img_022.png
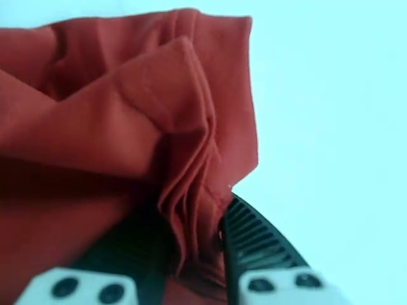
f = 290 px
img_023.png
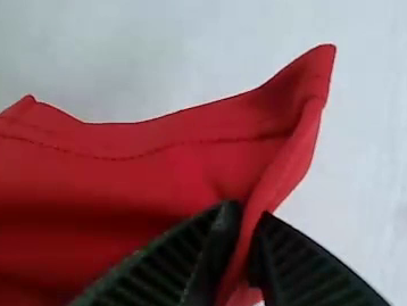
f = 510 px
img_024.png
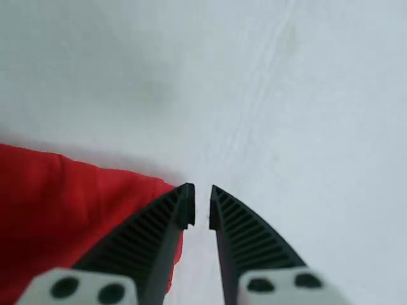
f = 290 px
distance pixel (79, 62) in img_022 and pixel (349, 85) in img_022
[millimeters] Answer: The distance separating pixel (79, 62) in img_022 and pixel (349, 85) in img_022 is roughly 155 millimeters.
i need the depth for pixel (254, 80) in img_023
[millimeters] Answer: Pixel (254, 80) in img_023 lies at roughly 233 millimeters from the camera.
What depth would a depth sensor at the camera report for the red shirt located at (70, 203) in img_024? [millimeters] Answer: The distance from the camera to the red shirt located at (70, 203) in img_024 comes out to 161 millimeters.
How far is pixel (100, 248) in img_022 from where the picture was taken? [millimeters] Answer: Judging by eye, pixel (100, 248) in img_022 is 89 millimeters from the camera.
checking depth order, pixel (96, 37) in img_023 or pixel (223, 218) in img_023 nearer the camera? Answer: Of the two, pixel (96, 37) in img_023 and pixel (223, 218) in img_023, the one nearest the camera is pixel (223, 218) in img_023.
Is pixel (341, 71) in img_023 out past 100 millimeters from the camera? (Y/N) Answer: Y
